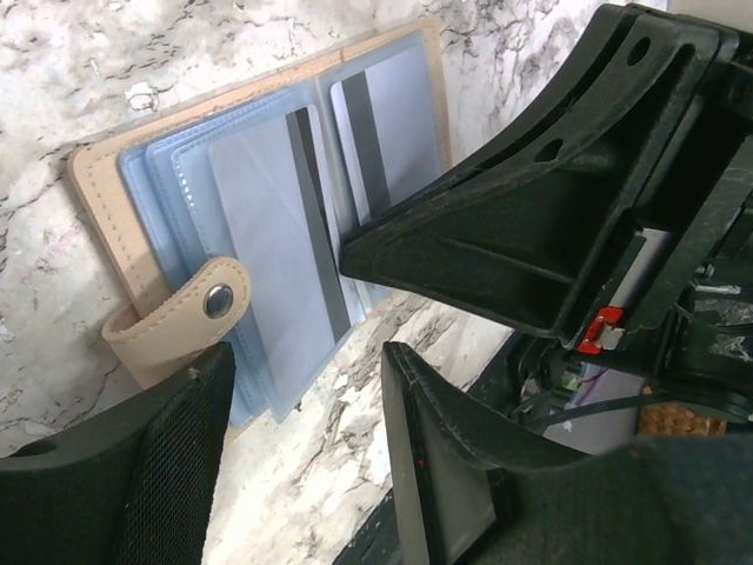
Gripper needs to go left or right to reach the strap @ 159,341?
left
